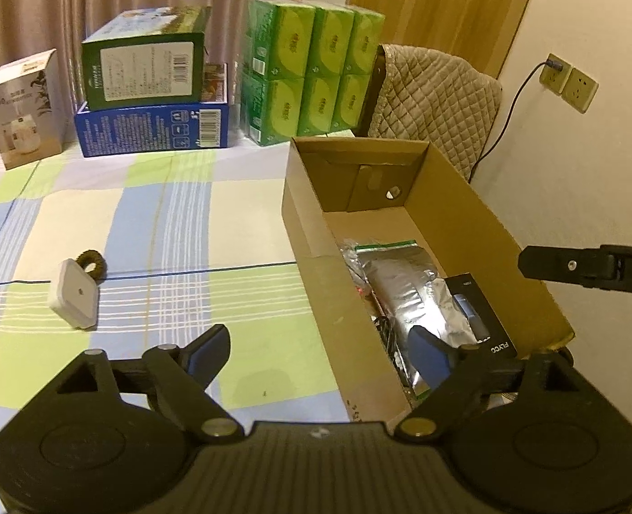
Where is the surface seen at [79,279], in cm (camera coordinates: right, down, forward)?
(-26.3, 2.7, 31.2)

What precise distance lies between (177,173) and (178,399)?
50.7 centimetres

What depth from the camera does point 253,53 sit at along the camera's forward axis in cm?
48.8

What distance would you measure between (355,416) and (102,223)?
414 millimetres

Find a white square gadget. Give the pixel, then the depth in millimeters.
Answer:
[74,294], 301 millimeters

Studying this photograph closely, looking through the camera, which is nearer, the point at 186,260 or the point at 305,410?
the point at 305,410

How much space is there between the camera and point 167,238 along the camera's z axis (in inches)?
16.75

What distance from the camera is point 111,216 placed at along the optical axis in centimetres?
42.7

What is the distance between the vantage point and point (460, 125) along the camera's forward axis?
2.682 feet

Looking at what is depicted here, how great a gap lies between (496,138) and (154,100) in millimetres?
885

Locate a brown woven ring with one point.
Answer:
(94, 259)

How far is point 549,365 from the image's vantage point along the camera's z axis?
0.251 feet

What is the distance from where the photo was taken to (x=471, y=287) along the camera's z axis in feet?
1.306

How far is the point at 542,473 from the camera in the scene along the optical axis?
0.040 metres

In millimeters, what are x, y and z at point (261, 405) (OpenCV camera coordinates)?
(-54, 147, 311)

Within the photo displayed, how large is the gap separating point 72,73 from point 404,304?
161.4 centimetres

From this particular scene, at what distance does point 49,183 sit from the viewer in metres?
0.439

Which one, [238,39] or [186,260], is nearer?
[186,260]

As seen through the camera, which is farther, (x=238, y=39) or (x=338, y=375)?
(x=238, y=39)
